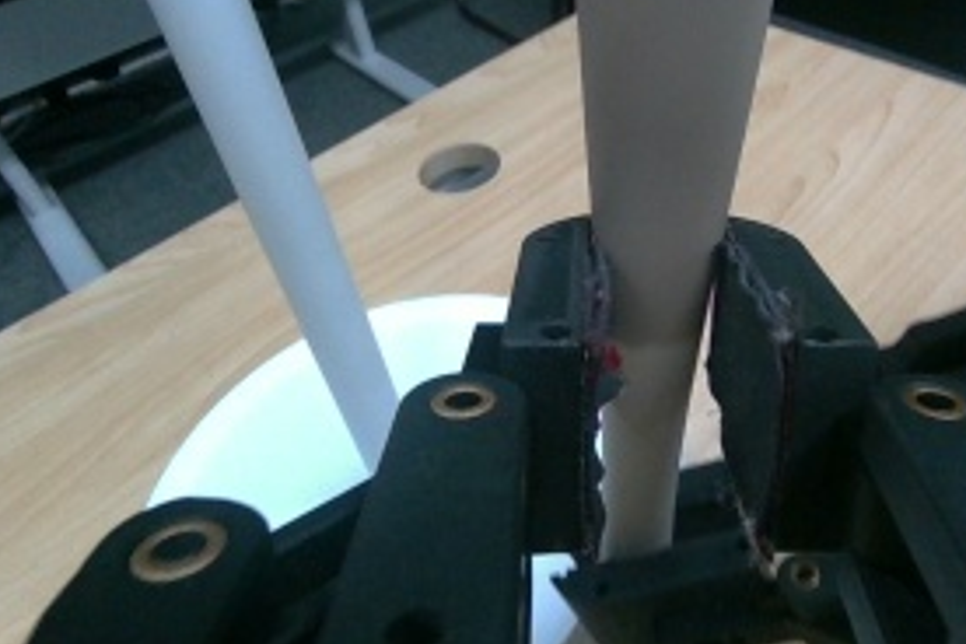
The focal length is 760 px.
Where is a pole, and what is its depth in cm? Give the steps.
Location: (218, 103)
Edges: (219, 156), (295, 121)
Span in the image = √((295 − 219)² + (156 − 121)²) = 84 px
Real span ≈ 1.8 cm
Depth = focal length × real span ÷ span in the image = 760 × 1.8 ÷ 84 = 16.3 cm
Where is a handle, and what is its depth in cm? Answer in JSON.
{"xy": [684, 50], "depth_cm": 7.4}
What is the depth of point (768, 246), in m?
0.09
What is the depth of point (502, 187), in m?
0.44
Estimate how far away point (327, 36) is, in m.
1.86
